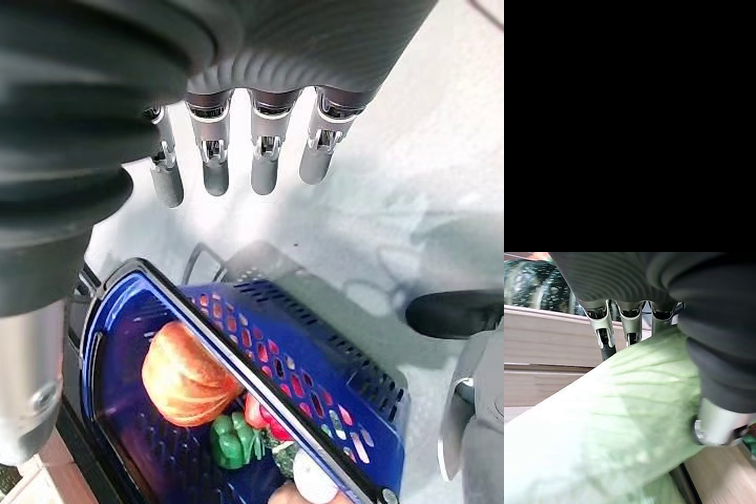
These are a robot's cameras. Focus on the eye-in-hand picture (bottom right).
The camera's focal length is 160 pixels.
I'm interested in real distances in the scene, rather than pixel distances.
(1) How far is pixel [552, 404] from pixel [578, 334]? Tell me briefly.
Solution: Close to 16.2cm.
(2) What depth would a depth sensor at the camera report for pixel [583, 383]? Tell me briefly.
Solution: Pixel [583, 383] sits about 10.7cm away.
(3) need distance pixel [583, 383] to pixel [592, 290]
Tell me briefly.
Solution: The distance is about 5.2cm.
